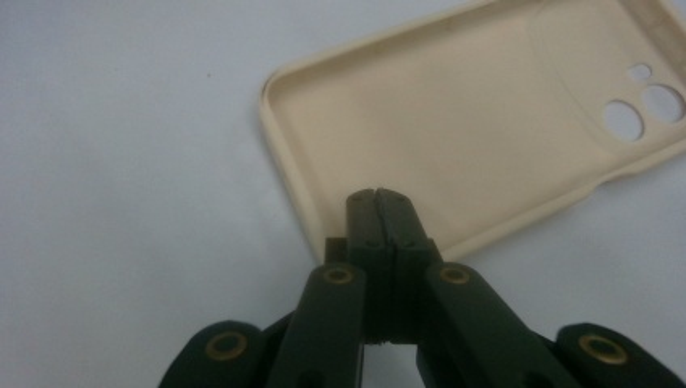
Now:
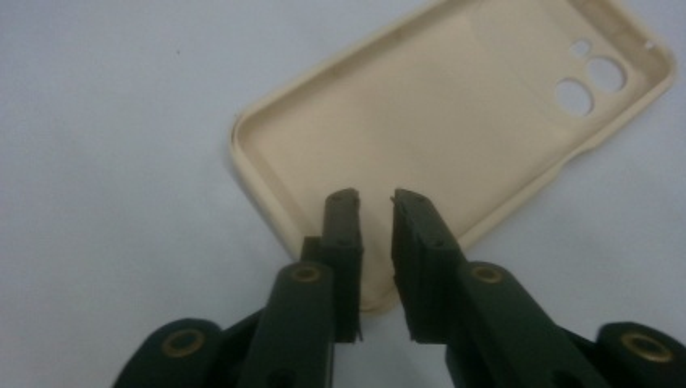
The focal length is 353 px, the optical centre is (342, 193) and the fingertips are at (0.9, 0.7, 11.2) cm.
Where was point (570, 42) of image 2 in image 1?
[629, 65]
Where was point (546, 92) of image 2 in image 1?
[593, 111]
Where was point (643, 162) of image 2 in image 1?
out of view
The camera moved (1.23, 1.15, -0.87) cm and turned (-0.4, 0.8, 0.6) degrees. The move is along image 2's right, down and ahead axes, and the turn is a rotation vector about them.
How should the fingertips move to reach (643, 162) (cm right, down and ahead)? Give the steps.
Same point in image 1: out of view, so can't triangulate
Depth: about 14.3 cm
Right of the camera = (x - centre x) * depth / focal length = (643 - 342) * 14.3 / 353 = 12.2 cm
Down from the camera = (y - centre y) * depth / focal length = (162 - 193) * 14.3 / 353 = -1.3 cm
From the fingertips = (right, down, depth) - fingertips = (12.2, -1.3, 14.3) - (0.9, 0.7, 11.2) = (11.3, -2.0, 3.1) cm
Is that point where the fingertips would close? no
